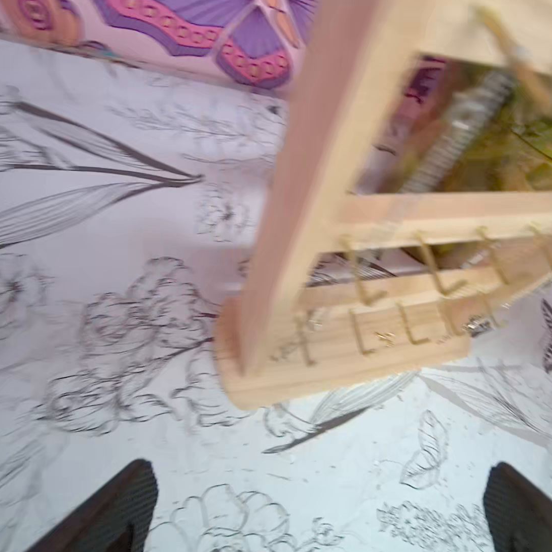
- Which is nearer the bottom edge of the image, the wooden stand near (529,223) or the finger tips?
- The finger tips.
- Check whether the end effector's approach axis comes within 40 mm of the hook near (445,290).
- No.
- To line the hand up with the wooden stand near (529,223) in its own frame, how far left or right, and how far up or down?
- Right by 114 mm, up by 33 mm.
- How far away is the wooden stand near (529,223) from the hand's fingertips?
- 169 mm.
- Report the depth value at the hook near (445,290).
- 261 mm.
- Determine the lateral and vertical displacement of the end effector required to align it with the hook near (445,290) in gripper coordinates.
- Right by 94 mm, down by 31 mm.
